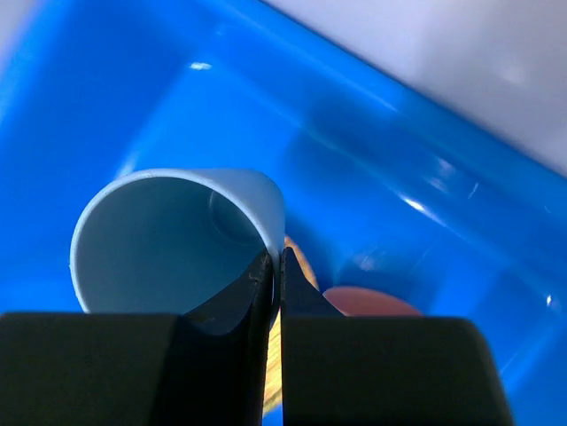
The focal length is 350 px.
- point (x=126, y=254) camera range: 6.4 inches
- point (x=164, y=235) camera range: 7.3 inches
- point (x=196, y=254) camera range: 8.1 inches
- point (x=233, y=219) camera range: 8.8 inches
- point (x=499, y=134) camera range: 7.1 inches
- point (x=373, y=96) camera range: 7.7 inches
- distance from camera to point (x=403, y=65): 7.4 inches
